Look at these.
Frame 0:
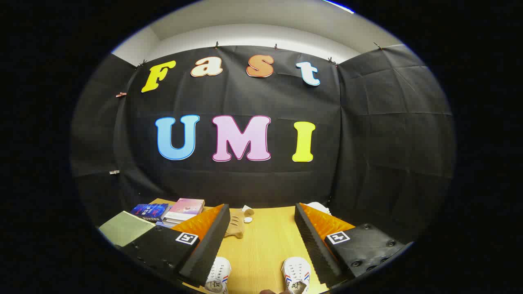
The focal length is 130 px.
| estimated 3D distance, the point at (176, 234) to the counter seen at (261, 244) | 20in |
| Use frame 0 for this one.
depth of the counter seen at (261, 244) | 16in |
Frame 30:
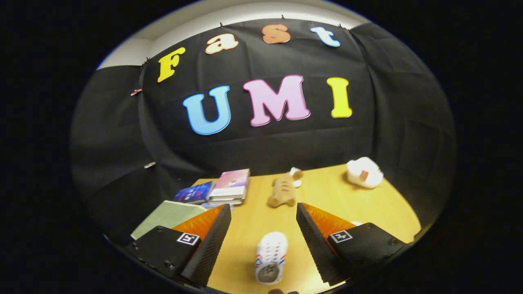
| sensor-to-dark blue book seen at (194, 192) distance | 24in |
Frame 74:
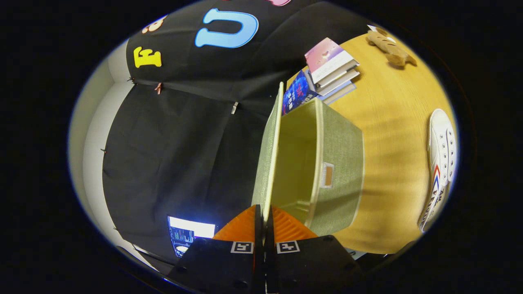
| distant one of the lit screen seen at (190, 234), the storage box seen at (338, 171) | the lit screen |
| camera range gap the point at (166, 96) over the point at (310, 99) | 15in |
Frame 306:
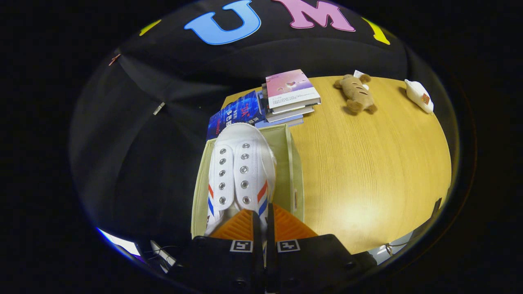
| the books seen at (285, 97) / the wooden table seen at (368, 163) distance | 13in |
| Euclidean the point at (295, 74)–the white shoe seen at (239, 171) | 20in |
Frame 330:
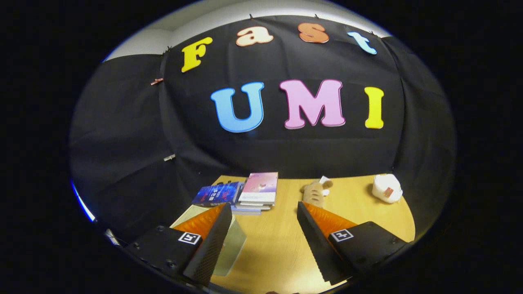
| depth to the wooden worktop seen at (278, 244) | 14in |
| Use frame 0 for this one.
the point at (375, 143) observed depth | 27in |
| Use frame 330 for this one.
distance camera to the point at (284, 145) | 31in |
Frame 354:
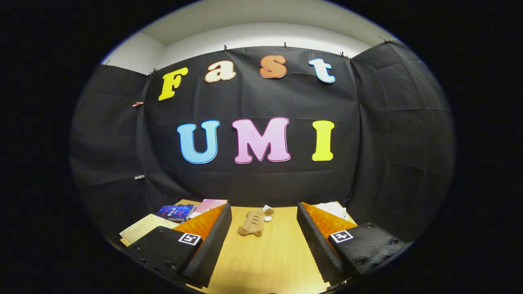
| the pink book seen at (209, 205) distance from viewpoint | 26in |
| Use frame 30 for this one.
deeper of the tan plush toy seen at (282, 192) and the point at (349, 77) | the point at (349, 77) |
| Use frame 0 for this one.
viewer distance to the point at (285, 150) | 33in |
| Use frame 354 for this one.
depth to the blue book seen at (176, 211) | 23in |
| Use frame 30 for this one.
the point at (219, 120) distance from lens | 31in |
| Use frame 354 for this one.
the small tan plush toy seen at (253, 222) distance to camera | 21in |
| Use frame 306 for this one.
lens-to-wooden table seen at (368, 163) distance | 11in |
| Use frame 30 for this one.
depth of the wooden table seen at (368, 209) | 14in |
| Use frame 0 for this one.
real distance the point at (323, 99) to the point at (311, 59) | 19in |
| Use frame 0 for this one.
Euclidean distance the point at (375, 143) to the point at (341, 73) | 31in |
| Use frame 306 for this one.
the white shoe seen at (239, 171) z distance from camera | 6in |
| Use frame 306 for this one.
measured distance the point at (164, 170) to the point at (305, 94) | 34in |
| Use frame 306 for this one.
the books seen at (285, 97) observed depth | 15in |
